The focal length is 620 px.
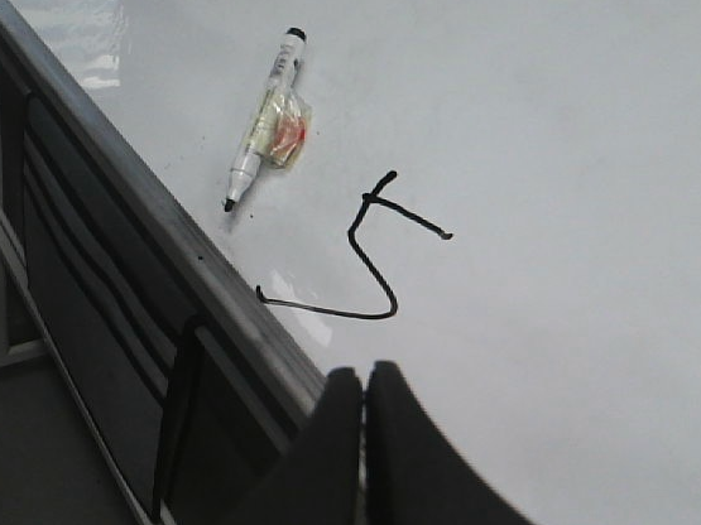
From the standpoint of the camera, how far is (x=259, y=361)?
344 mm

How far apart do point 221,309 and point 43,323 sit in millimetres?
609

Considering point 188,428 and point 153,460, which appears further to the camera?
point 153,460

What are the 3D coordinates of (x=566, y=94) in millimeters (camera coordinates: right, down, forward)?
(118, -92, 334)

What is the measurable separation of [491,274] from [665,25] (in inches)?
6.57

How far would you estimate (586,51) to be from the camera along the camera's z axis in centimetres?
34.0

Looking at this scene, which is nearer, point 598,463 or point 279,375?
point 598,463

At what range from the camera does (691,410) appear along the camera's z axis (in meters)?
0.26

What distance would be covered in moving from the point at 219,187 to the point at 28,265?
0.57 metres

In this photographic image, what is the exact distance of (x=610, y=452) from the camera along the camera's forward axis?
0.858ft

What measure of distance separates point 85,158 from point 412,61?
0.29 m

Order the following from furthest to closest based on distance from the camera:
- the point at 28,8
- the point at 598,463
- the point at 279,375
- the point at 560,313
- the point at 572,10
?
the point at 28,8, the point at 572,10, the point at 279,375, the point at 560,313, the point at 598,463

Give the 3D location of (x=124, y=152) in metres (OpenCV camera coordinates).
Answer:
(-0.164, -0.080, 0.455)

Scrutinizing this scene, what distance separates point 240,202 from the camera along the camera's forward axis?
39.4 centimetres

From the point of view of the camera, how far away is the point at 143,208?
42.2 centimetres

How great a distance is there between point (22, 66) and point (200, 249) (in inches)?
13.46

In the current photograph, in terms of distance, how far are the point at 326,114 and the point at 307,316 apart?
0.14 meters

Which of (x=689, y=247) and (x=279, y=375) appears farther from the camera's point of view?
(x=279, y=375)

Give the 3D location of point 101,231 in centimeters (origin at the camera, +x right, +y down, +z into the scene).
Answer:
(-21.7, -2.7, 55.0)

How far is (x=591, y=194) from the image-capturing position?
306mm

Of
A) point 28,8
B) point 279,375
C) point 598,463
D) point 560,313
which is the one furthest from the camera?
point 28,8

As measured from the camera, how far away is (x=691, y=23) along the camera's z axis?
0.32m

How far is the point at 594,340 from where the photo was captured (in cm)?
28.0
